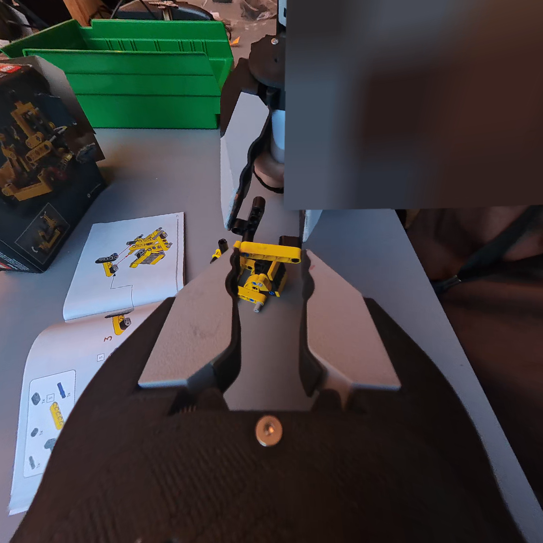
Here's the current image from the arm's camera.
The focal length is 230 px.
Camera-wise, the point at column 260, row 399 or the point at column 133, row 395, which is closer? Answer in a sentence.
Looking at the point at column 260, row 399 and the point at column 133, row 395, the camera sits closer to the point at column 133, row 395.
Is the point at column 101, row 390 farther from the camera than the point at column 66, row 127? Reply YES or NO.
NO.
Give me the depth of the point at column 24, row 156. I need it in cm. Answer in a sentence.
Relative to the camera, the point at column 24, row 156 sits at a depth of 20.1 cm.
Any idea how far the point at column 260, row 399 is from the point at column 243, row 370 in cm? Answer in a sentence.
The distance of the point at column 260, row 399 from the point at column 243, row 370 is about 2.4 cm.
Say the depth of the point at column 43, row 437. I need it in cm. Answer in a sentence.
Relative to the camera, the point at column 43, row 437 sits at a depth of 14.0 cm.
